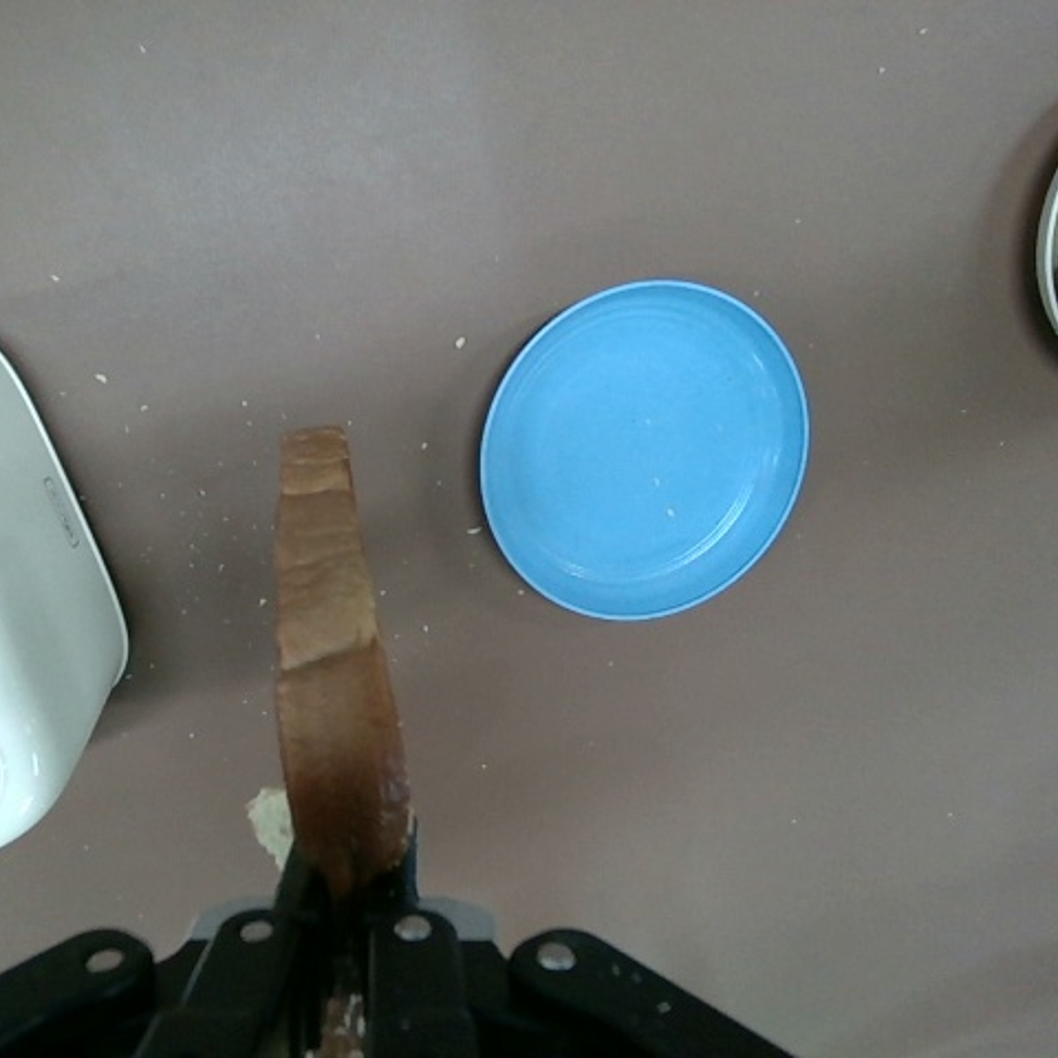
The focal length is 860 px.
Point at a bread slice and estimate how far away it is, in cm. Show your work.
Location: (340, 726)
Endpoints: (277, 670), (384, 655)
Size in pixels = sqrt((384 - 277)^2 + (670 - 655)^2) = 108 px
True size: about 1.8 cm
Distance = focal length * true size / size in pixels = 860 * 1.8 / 108 = 14.3 cm
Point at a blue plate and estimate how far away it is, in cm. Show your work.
Location: (644, 452)
Endpoints: (520, 573), (768, 325)
Size in pixels = sqrt((768 - 520)^2 + (573 - 325)^2) = 351 px
True size: about 19.7 cm
Distance = focal length * true size / size in pixels = 860 * 19.7 / 351 = 48.3 cm
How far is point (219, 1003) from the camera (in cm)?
9.6
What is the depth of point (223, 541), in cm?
49.4
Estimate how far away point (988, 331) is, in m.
0.523
